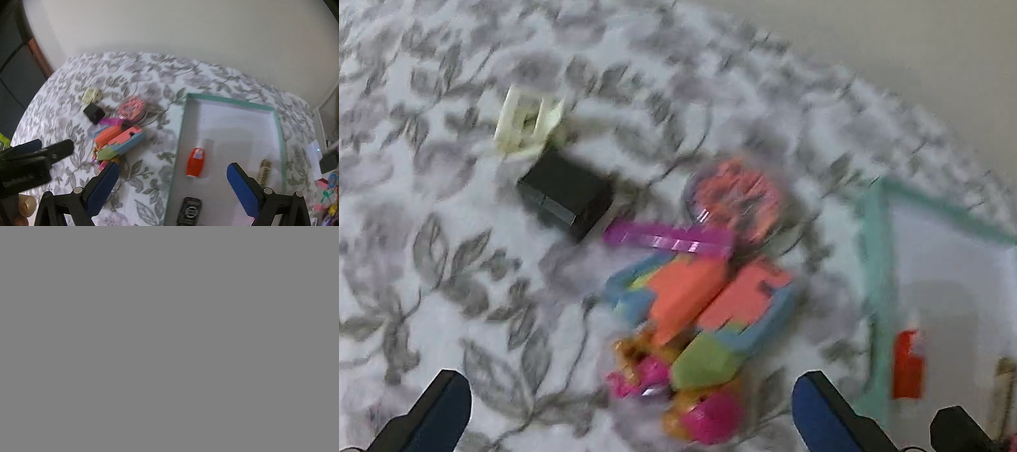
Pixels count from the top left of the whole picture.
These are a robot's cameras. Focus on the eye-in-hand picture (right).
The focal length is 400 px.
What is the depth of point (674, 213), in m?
0.27
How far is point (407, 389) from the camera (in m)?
0.21
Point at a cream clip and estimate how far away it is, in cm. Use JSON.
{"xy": [527, 121], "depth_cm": 26.6}
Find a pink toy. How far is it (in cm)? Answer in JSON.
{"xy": [709, 416], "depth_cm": 18.9}
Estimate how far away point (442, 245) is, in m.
0.25
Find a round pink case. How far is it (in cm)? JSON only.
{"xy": [734, 200], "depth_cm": 24.9}
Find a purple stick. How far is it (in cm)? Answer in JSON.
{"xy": [667, 237], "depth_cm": 23.9}
